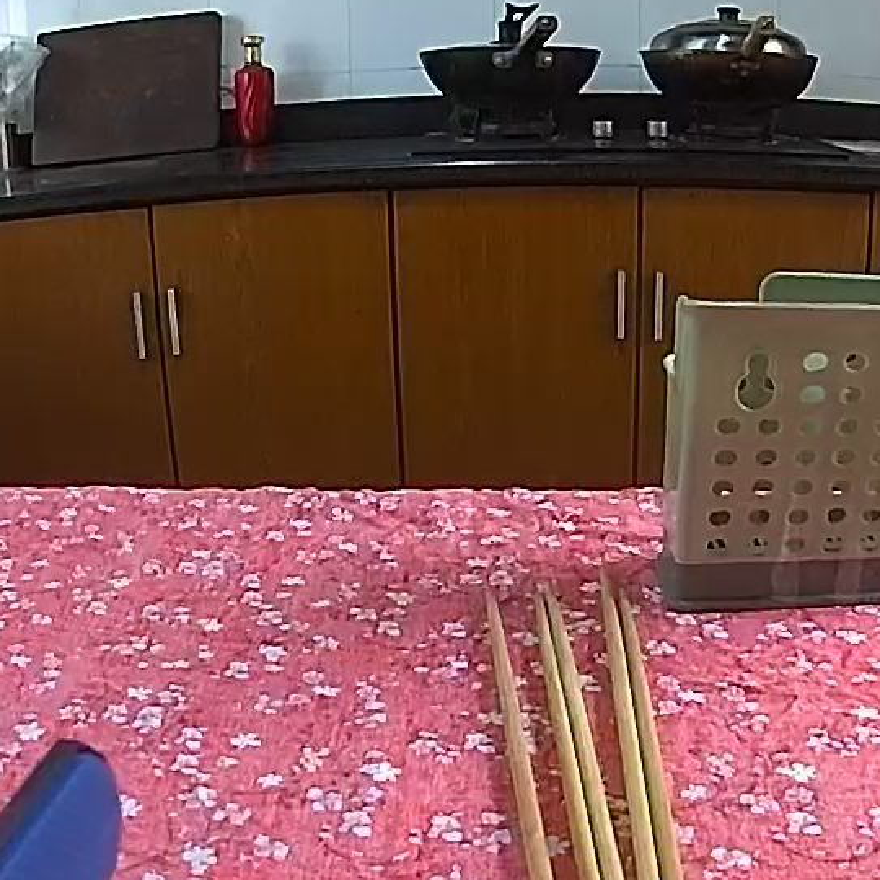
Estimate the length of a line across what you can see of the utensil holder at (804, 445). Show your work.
Actual size ≈ 15.9 cm
Opposite edges: (810, 604), (826, 272)
Size in pixels = sqrt((826 - 810)^2 + (604 - 272)^2) = 332 px
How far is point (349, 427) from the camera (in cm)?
160.7
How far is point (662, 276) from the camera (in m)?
1.552
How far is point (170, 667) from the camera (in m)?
0.407
